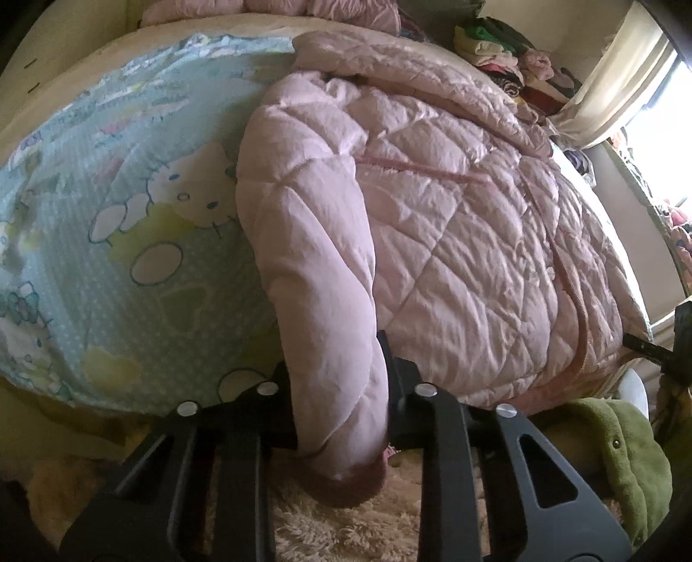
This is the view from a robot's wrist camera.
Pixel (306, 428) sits 66mm from the camera.
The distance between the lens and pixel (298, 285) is 83mm.
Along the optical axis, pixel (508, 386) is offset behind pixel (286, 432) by 71mm.
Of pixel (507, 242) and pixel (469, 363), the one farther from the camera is pixel (507, 242).
